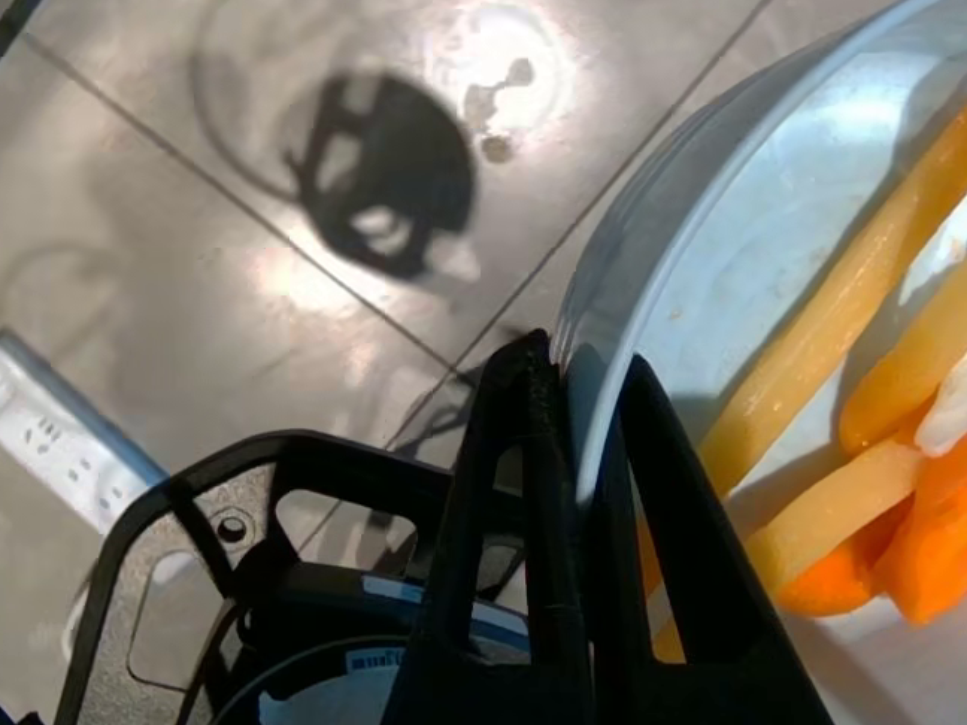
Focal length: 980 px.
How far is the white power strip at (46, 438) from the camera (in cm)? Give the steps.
Real size ≈ 6.1 cm
Edge pixels: (22, 465), (83, 399)
Apparent size = sqrt((83 - 22)^2 + (465 - 399)^2) = 90 px
Distance from the camera = focal length * real size / apparent size = 980 * 6.1 / 90 = 66.4 cm
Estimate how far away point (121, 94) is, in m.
0.641
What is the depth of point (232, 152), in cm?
66.0
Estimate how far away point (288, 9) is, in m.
0.633
